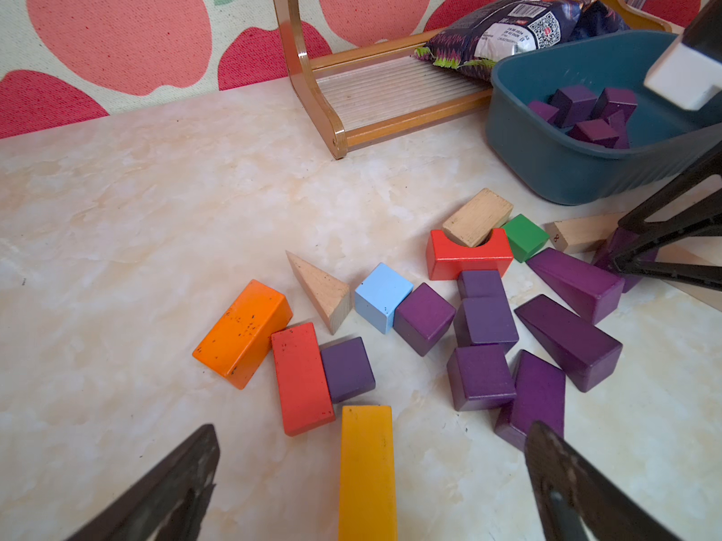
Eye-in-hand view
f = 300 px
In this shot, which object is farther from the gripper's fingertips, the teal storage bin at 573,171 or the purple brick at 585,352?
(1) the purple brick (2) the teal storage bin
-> 2
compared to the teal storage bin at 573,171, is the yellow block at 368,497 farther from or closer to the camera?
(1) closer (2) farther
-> 1
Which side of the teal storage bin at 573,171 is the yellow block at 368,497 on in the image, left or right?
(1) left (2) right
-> 1
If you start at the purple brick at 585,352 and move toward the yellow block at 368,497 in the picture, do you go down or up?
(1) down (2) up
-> 1
